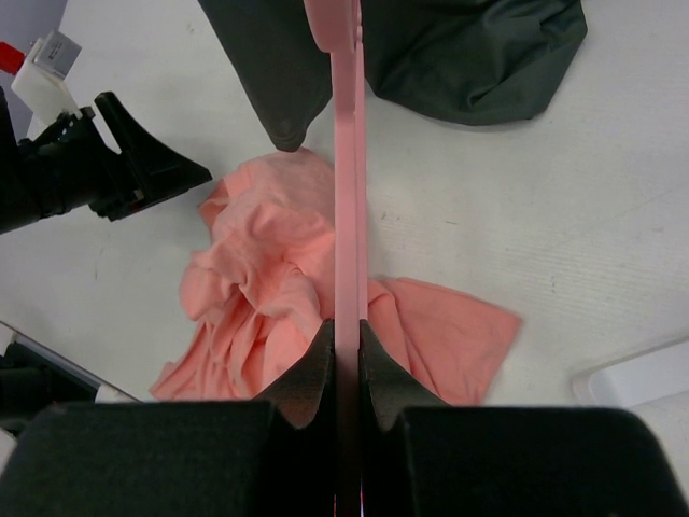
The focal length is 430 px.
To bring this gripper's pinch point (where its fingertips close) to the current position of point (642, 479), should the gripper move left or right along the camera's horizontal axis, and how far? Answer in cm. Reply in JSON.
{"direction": "right", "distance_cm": 2.3}

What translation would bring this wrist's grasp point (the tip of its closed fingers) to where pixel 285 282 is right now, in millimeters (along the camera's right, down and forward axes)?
(-51, -4, 180)

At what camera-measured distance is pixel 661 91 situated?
1.047 ft

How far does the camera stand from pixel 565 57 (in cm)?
33.7

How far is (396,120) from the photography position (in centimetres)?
40.6

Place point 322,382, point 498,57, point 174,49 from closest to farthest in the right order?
point 322,382 → point 498,57 → point 174,49

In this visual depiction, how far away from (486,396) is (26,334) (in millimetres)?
626

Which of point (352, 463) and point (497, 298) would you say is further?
point (497, 298)

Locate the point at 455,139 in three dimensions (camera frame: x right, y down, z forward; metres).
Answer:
(0.092, -0.113, 0.380)

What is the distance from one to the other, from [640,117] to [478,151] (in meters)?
0.122

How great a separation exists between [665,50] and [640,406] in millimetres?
269

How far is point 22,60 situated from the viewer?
0.364 metres

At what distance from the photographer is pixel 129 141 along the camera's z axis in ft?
1.261

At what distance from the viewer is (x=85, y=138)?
355 millimetres

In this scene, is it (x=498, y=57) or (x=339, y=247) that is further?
(x=498, y=57)

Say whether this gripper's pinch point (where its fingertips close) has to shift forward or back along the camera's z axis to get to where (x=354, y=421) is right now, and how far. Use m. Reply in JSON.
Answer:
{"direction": "back", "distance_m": 0.047}

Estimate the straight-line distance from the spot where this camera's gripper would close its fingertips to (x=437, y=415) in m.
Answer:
0.116

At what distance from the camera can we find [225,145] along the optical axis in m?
0.491

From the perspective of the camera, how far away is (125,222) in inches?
21.36

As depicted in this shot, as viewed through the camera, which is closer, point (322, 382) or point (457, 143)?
point (322, 382)

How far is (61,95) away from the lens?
0.347m

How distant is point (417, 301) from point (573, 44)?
0.242 metres

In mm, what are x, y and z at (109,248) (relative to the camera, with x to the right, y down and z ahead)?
(-318, -22, 548)

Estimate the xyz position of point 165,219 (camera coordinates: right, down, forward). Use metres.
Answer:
(-0.229, -0.056, 0.513)

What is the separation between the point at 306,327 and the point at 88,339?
1.282 ft

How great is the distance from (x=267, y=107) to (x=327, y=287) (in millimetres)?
156

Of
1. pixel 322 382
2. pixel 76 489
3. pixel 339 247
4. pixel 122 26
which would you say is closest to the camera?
pixel 76 489
